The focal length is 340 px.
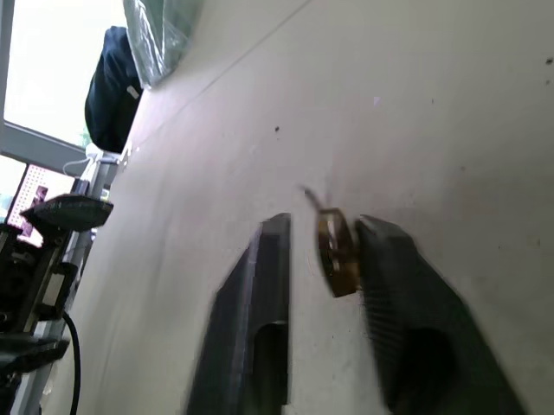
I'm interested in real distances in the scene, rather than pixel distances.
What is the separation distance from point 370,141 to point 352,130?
1.2cm

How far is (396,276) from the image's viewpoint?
71mm

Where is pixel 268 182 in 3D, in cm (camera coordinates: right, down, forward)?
(-0.2, -1.3, 18.1)

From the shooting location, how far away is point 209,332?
2.53 inches

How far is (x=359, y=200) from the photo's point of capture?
126 mm

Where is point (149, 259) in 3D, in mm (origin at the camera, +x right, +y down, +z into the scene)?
(-111, 48, 308)

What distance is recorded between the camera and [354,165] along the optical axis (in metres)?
0.133

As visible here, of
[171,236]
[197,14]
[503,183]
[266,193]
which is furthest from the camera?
[197,14]

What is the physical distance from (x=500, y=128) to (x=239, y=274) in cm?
8.0

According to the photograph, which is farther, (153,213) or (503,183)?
(153,213)

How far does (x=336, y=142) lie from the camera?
0.145m

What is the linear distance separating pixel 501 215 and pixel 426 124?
40 millimetres

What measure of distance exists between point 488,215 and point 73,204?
24.5 cm

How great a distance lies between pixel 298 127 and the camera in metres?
0.173

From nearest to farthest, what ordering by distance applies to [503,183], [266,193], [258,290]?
[258,290] → [503,183] → [266,193]

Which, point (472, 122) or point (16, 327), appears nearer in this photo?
point (472, 122)

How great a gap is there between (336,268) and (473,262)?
3.5 centimetres

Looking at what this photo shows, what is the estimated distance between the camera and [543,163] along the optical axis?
82 mm

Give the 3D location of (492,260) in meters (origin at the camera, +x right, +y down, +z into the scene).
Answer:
(0.055, 0.013, 0.084)

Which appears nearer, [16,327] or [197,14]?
[16,327]

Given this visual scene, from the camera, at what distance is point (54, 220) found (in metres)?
0.233

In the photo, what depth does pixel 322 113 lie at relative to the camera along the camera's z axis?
0.159 m

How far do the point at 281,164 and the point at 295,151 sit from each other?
1.1cm
